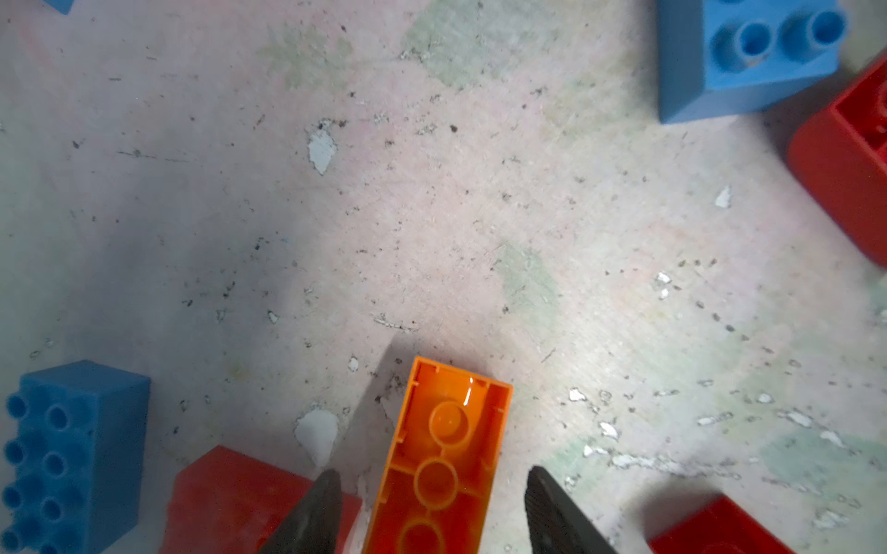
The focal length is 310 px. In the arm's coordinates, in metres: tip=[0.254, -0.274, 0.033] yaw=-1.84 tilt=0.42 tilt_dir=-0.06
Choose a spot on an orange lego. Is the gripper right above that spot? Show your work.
Orange lego: pixel (429, 512)
Spot straight below the gripper: (433, 472)
Error right in the image ≈ -0.001 m
Error up in the image ≈ -0.008 m
Image right, in the arm's axes = (cos(yaw), sin(yaw)) = (cos(-1.84), sin(-1.84)) = (-0.266, -0.964)
Image up, in the arm's axes = (-sin(yaw), cos(yaw)) = (0.964, -0.266)
Move = error right × image right + error up × image up = -0.001 × (-0.266, -0.964) + (-0.008) × (0.964, -0.266) = (-0.007, 0.003) m
Target = tip + move = (0.254, -0.274) + (-0.007, 0.003) = (0.247, -0.271) m
Length of the move = √((-0.007)² + 0.003²) = 0.008 m
Lined up (within 0.02 m)? 0.008 < 0.02, so yes
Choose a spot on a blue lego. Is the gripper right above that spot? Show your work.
Blue lego: pixel (78, 406)
Spot straight below the gripper: (433, 472)
Error right in the image ≈ -0.124 m
Error up in the image ≈ 0.016 m
Image right, in the arm's axes = (cos(yaw), sin(yaw)) = (cos(-1.84), sin(-1.84)) = (-0.266, -0.964)
Image up, in the arm's axes = (-sin(yaw), cos(yaw)) = (0.964, -0.266)
Move = error right × image right + error up × image up = -0.124 × (-0.266, -0.964) + 0.016 × (0.964, -0.266) = (0.048, 0.115) m
Target = tip + move = (0.254, -0.274) + (0.048, 0.115) = (0.302, -0.159) m
Length of the move = √(0.048² + 0.115²) = 0.125 m
Lined up (within 0.02 m)? 0.125 ≥ 0.02, so no
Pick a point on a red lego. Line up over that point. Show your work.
Red lego: pixel (235, 497)
Spot straight below the gripper: (433, 472)
Error right in the image ≈ -0.068 m
Error up in the image ≈ -0.014 m
Image right, in the arm's axes = (cos(yaw), sin(yaw)) = (cos(-1.84), sin(-1.84)) = (-0.266, -0.964)
Image up, in the arm's axes = (-sin(yaw), cos(yaw)) = (0.964, -0.266)
Move = error right × image right + error up × image up = -0.068 × (-0.266, -0.964) + (-0.014) × (0.964, -0.266) = (0.005, 0.069) m
Target = tip + move = (0.254, -0.274) + (0.005, 0.069) = (0.259, -0.205) m
Length of the move = √(0.005² + 0.069²) = 0.069 m
Lined up before moving (within 0.02 m)? 0.069 ≥ 0.02, so no
